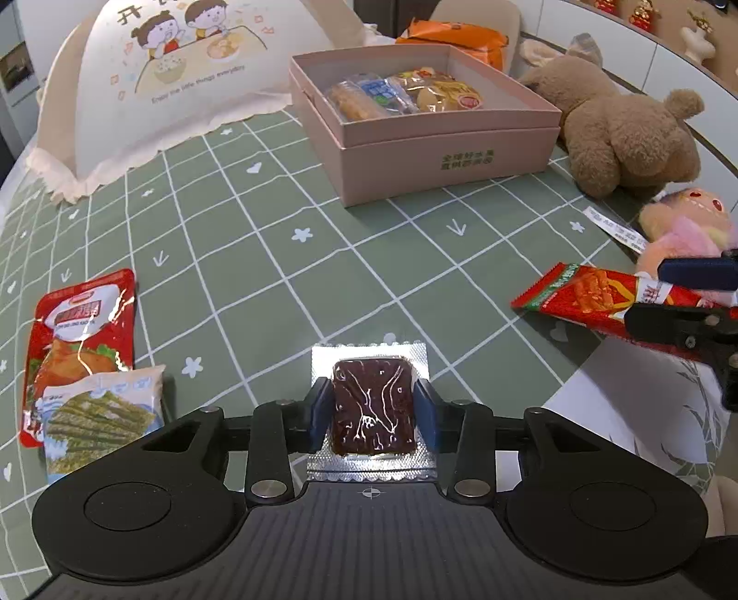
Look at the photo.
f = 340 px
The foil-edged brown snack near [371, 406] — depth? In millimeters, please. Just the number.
147
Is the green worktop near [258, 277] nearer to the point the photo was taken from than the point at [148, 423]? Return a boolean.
false
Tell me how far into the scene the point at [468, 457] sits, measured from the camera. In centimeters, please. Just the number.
7.2
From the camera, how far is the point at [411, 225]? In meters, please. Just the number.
0.236
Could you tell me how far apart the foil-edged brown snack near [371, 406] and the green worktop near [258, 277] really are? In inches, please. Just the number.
4.5
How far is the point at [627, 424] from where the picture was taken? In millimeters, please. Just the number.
153
